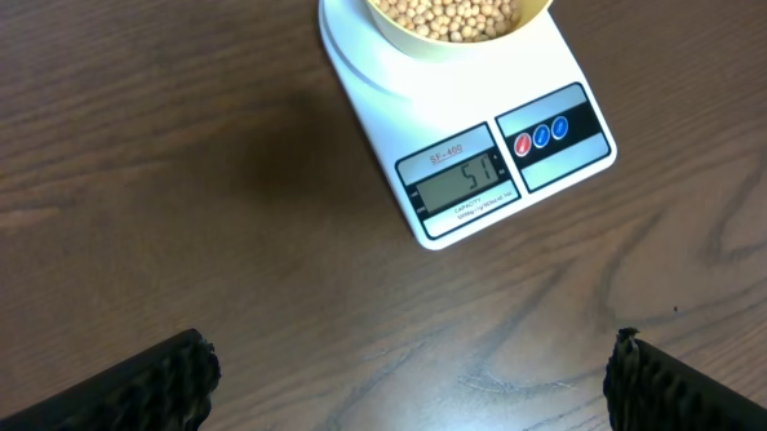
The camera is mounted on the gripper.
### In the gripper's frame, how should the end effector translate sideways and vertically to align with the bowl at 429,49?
0.7 centimetres right, 5.2 centimetres up

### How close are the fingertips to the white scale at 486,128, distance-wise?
Around 20.5 centimetres

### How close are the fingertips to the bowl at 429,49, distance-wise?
Around 18.5 centimetres

